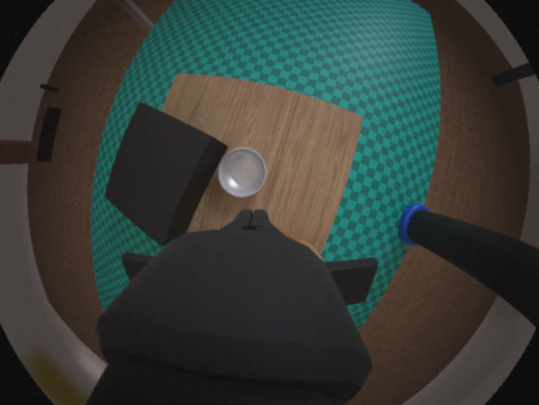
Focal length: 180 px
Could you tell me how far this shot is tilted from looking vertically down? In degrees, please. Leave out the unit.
8

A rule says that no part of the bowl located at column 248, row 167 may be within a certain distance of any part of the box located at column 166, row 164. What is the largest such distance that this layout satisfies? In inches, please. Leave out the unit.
0.3

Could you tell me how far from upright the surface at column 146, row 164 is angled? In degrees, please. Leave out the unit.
90

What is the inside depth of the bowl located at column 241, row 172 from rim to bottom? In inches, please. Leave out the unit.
0.9

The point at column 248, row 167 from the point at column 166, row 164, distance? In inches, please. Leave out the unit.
5.4

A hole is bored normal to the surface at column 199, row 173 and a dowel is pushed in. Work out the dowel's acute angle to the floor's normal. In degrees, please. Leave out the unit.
90

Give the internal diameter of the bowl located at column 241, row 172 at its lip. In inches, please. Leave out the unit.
3.0

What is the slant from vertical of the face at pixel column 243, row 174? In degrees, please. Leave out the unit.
90

